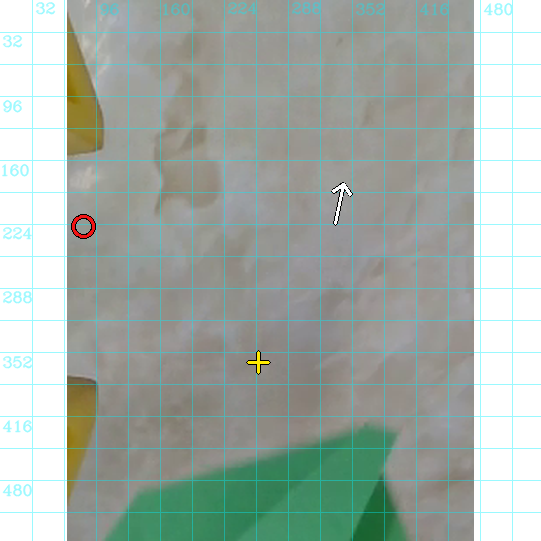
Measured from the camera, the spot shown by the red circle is 29.1cm away.
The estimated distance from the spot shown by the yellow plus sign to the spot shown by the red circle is 12.3cm.
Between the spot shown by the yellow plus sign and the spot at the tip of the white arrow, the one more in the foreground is the spot at the tip of the white arrow.
